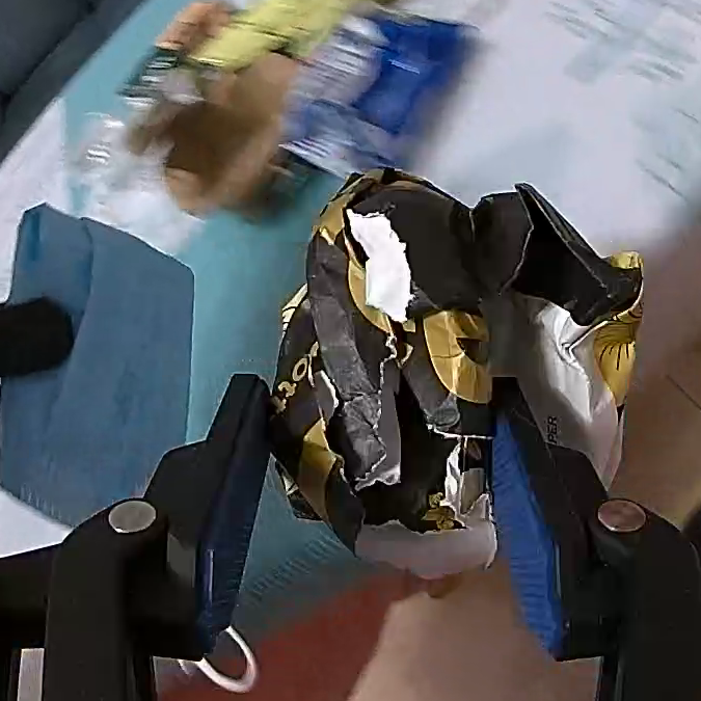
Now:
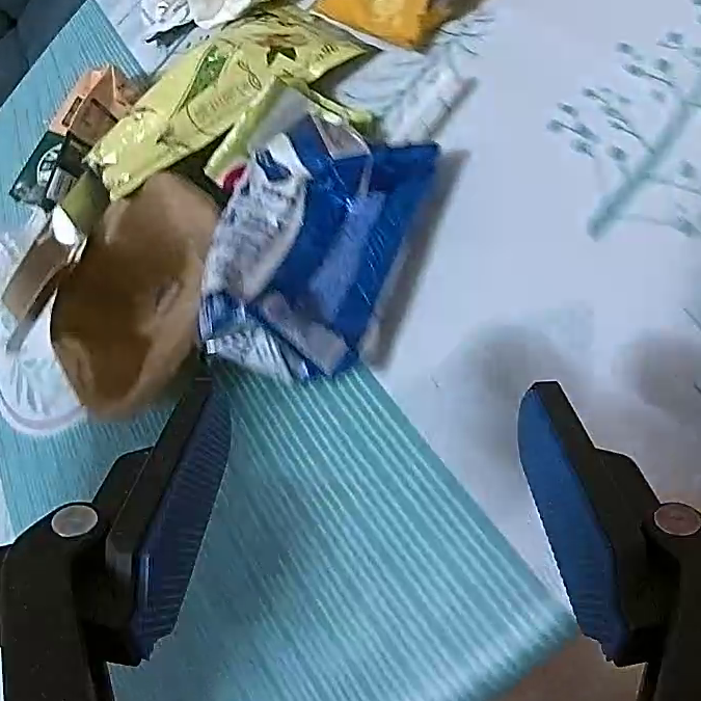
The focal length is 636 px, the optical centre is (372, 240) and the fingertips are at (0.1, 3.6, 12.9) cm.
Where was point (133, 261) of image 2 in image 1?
[232, 117]
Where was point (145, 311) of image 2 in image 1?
[238, 158]
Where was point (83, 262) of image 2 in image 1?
[194, 113]
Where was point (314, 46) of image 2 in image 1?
out of view
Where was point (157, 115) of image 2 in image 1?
[259, 22]
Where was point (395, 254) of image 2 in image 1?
[437, 93]
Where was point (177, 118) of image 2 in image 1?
[277, 21]
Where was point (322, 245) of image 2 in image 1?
[382, 83]
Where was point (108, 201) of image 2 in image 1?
[213, 80]
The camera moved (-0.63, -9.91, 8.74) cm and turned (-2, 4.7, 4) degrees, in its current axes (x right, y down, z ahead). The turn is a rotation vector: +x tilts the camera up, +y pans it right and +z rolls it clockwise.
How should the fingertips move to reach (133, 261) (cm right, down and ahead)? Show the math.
Same point in image 1: (232, 117)
Lens distortion: small
Corrected for the turn = (232, 117) rotated by (2, -4.7, -4) degrees = (166, 103)
Disparity in y = 103 - 261 = -158 px
Pixels from centre = 103 - 240 = -137 px
Depth = (focal length * move down - pixels from centre * move ahead) / disparity = (636 * (-9.91) - (-137) * 8.74) / (-158) = (-6302.76 - (-1197.38)) / (-158) = -5105.38 / (-158) = 32.3 cm
Right of the camera: about -12.8 cm
Down from the camera: about 1.1 cm
Offset = (right, down, depth) - fingertips = (-12.8, 1.1, 32.3) - (0.1, 3.6, 12.9) = (-12.9, -2.5, 19.4) cm
Between the fingers? no
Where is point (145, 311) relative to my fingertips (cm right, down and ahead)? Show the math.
Same point in image 1: (238, 158)
Lens distortion: small
Corrected for the turn = (238, 158) rotated by (2, -4.7, -4) degrees = (175, 145)
Disparity in y = 145 - 311 = -166 px
Pixels from centre = 145 - 240 = -95 px
Depth = (focal length * move down - pixels from centre * move ahead) / disparity = (636 * (-9.91) - (-95) * 8.74) / (-166) = (-6302.76 - (-830.3)) / (-166) = -5472.46 / (-166) = 33.0 cm
Right of the camera: about -12.4 cm
Down from the camera: about 3.9 cm
Offset = (right, down, depth) - fingertips = (-12.4, 3.9, 33.0) - (0.1, 3.6, 12.9) = (-12.5, 0.3, 20.1) cm
Between the fingers? no
